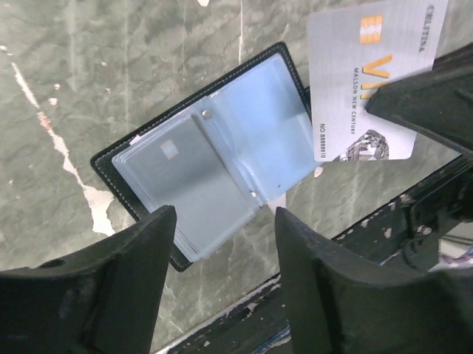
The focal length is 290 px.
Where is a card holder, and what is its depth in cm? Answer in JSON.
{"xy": [227, 150], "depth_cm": 20.9}
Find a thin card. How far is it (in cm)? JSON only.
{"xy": [366, 46], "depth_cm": 12.8}
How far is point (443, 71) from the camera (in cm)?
12.5
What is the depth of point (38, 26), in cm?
15.4
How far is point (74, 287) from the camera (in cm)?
5.8
